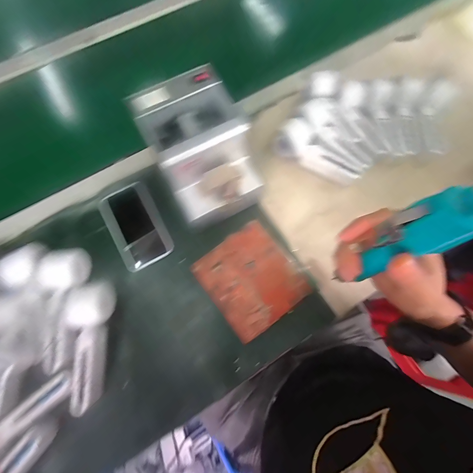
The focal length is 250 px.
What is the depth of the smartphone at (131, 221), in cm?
43.5
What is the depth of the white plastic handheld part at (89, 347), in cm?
36.6
